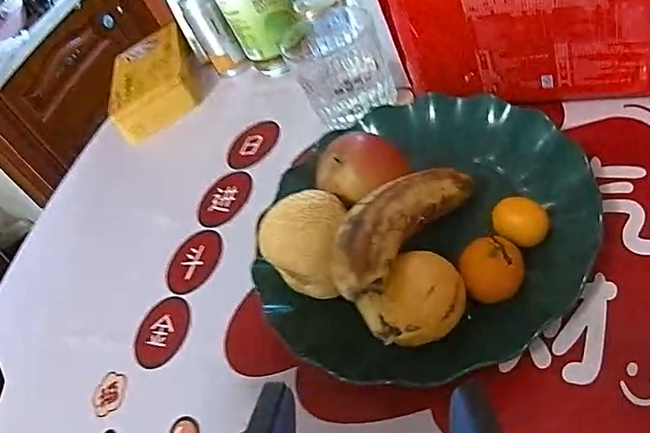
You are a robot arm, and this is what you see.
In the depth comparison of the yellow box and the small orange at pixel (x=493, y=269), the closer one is the small orange.
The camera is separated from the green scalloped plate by 379 millimeters.
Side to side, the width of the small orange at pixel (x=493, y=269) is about 37 millimeters.
